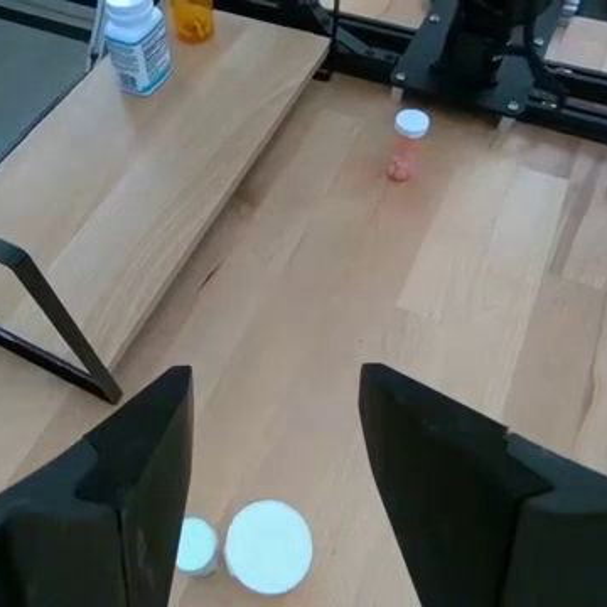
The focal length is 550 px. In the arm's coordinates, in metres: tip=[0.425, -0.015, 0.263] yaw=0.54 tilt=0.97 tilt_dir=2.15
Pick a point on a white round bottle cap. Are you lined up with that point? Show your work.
White round bottle cap: at (268, 538)
Where the gripper would land if lowered vertically: (272, 565)
Error right in the image ≈ -0.001 m
Error up in the image ≈ 0.012 m
Image right, in the arm's axes = (cos(yaw), sin(yaw)) = (cos(0.54), sin(0.54)) = (0.858, 0.514)
Image up, in the arm's axes = (-sin(yaw), cos(yaw)) = (-0.514, 0.858)
Move = error right * image right + error up * image up = -0.001 * (0.858, 0.514) + 0.012 * (-0.514, 0.858) = (-0.007, 0.010) m
Goal = tip + move = (0.425, -0.015) + (-0.007, 0.010) = (0.418, -0.005) m
Length of the move = sqrt((-0.007)^2 + 0.010^2) = 0.012 m
Lined up (within 0.02 m)? 0.012 < 0.02, so yes
